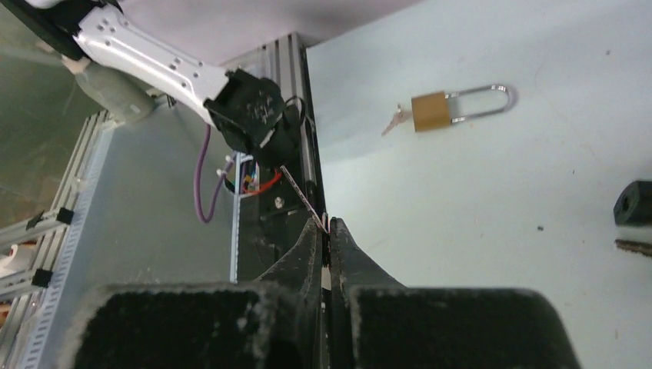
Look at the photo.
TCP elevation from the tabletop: 24.1 centimeters
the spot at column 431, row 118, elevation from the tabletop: 1.5 centimeters
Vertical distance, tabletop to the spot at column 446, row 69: 0.0 centimeters
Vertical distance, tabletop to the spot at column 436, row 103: 1.6 centimeters
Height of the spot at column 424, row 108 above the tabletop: 1.6 centimeters
